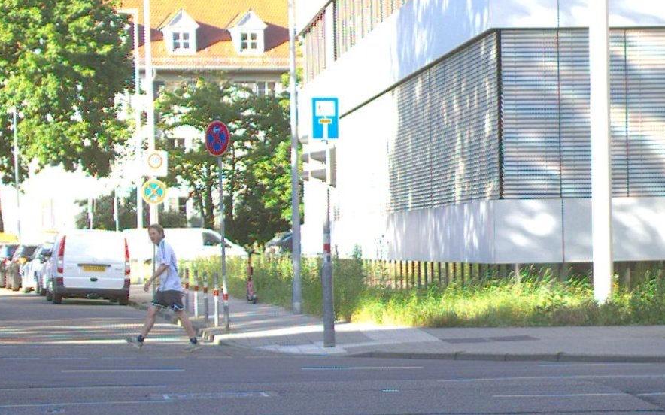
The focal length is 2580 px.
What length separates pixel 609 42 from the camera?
47169 millimetres

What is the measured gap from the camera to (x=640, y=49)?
47228 millimetres

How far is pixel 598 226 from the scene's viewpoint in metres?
47.0

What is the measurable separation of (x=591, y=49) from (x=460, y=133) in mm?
9083

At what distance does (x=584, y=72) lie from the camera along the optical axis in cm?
4713

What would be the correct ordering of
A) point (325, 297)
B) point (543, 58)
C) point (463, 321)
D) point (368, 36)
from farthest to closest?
point (368, 36) → point (325, 297) → point (543, 58) → point (463, 321)

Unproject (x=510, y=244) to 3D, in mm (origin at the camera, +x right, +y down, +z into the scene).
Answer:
(3304, 684, 47733)

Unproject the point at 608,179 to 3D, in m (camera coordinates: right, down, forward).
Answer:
(5.05, -0.51, 47.11)

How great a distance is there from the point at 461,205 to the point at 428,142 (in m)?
7.36

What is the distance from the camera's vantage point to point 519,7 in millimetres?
46929

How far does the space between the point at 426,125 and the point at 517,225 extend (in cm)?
1580

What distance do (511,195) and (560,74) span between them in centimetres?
263

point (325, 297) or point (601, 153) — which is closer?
point (601, 153)

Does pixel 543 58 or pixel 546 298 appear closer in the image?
pixel 546 298

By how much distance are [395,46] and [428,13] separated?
891 centimetres

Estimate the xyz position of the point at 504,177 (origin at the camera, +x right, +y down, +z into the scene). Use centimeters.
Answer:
(329, -57, 4929)

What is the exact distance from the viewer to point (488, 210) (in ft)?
166

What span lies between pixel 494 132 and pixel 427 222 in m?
11.6

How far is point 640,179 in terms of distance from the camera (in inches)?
1858

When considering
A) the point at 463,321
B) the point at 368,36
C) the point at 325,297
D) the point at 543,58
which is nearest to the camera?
the point at 463,321

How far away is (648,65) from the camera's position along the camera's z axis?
47.3 meters

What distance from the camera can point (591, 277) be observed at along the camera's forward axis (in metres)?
48.0

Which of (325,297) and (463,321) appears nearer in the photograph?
(463,321)
